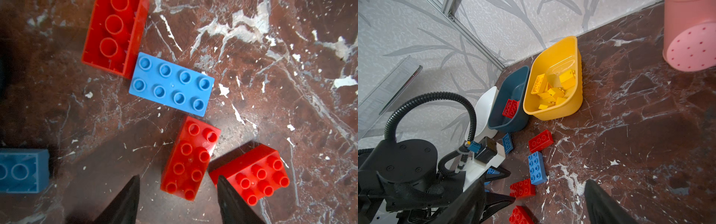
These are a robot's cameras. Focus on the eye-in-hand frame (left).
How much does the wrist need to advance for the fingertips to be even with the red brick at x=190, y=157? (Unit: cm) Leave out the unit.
1.6

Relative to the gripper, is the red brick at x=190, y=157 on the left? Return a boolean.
false

